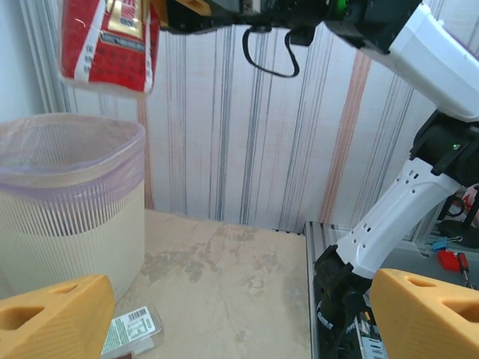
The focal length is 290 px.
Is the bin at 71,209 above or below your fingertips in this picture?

above

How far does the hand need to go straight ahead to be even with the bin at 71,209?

approx. 10.1 inches

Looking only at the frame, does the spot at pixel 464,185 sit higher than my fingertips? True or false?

true

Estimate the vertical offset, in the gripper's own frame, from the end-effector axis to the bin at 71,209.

5.3 inches down

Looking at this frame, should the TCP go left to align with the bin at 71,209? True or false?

true

